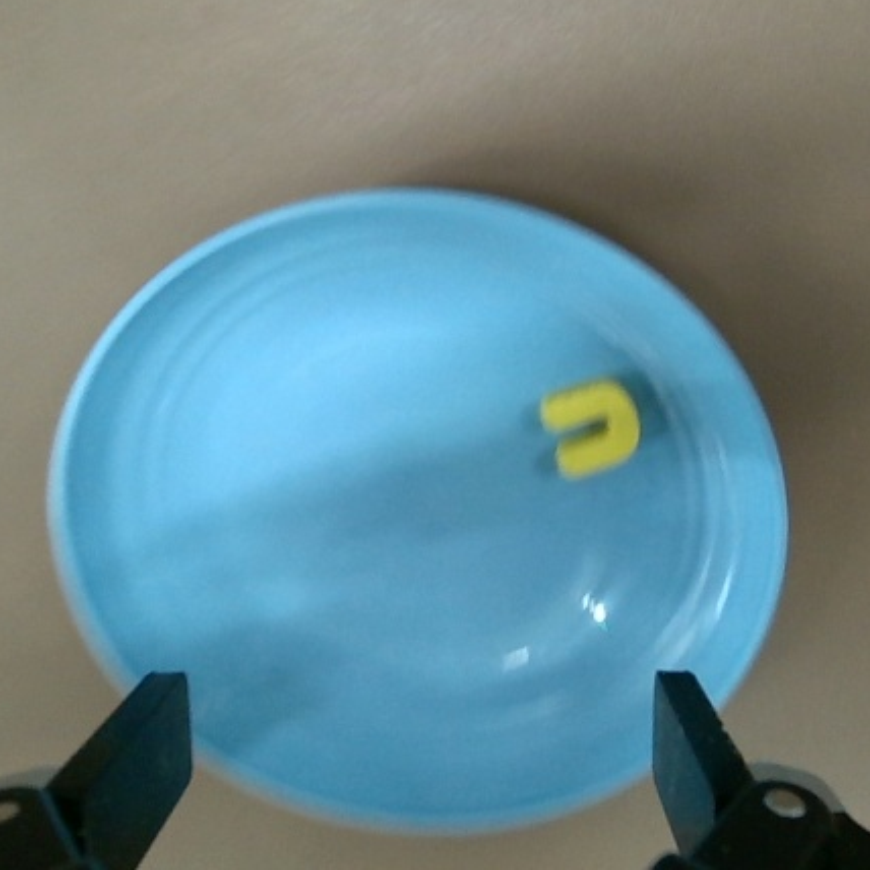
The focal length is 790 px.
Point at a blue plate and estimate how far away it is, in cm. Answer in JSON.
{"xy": [326, 566], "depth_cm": 23.8}
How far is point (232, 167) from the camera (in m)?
0.203
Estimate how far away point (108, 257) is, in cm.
21.2
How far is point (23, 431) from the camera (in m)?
0.233
